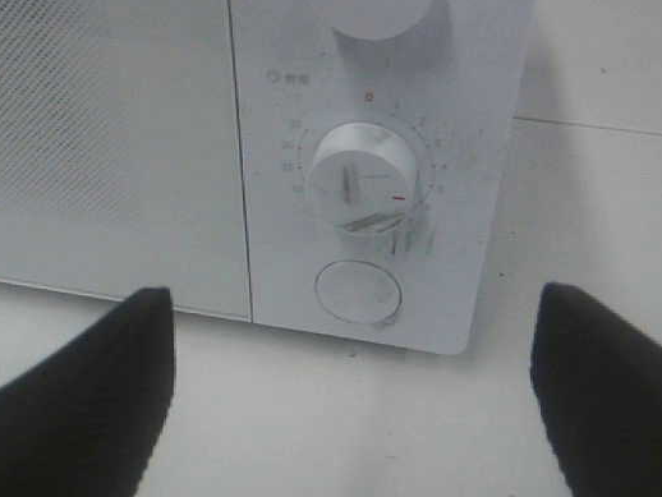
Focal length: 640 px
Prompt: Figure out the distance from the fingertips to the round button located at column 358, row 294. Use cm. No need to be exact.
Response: Distance is 14cm.

